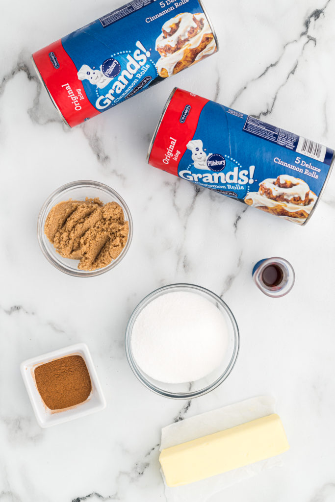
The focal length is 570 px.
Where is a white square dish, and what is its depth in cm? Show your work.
Position in the image: (67, 413)
Edge pixels: (21, 363), (100, 410)
Size in pixels = √((100 − 21)² + (410 − 363)²) = 92 px
Real size ≈ 8.3 cm
Depth = focal length × real size ÷ size in pixels = 570 × 8.3 ÷ 92 = 51.4 cm
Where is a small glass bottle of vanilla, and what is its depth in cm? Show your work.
Position in the image: (274, 276)
Edge pixels: (254, 265), (292, 287)
Size in pixels = √((292 − 254)² + (287 − 265)²) = 44 px
Real size ≈ 4.0 cm
Depth = focal length × real size ÷ size in pixels = 570 × 4.0 ÷ 44 = 51.8 cm
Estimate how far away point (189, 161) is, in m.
0.48
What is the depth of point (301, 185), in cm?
47.5
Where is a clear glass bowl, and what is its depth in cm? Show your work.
Position in the image: (208, 379)
Edge pixels: (178, 398), (199, 286)
Size in pixels = √((199 − 178)² + (398 − 286)²) = 114 px
Real size ≈ 10.7 cm
Depth = focal length × real size ÷ size in pixels = 570 × 10.7 ÷ 114 = 53.5 cm
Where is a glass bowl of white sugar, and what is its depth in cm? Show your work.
Position in the image: (182, 341)
Edge pixels: (165, 396), (199, 286)
Size in pixels = √((199 − 165)² + (396 − 286)²) = 115 px
Real size ≈ 10.6 cm
Depth = focal length × real size ÷ size in pixels = 570 × 10.6 ÷ 115 = 52.5 cm
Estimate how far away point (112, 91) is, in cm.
47.3
